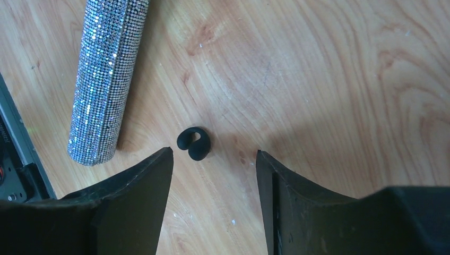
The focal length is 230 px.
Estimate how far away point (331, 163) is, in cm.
13.7
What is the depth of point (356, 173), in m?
0.132
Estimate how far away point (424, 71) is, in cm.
11.1
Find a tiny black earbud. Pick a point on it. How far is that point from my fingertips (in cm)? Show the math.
Where the fingertips would meet: pixel (213, 153), depth ≈ 14.9 cm
Tiny black earbud: pixel (199, 147), depth ≈ 16.8 cm
Forward = object depth − fingertip depth = 16.8 − 14.9 = 1.9 cm
Right of the fingertips ≈ -1.1 cm
Down from the fingertips ≈ -0.2 cm
Distance = √(forward² + right² + down²) = √(1.9² + (-1.1)² + (-0.2)²) = 2.2 cm
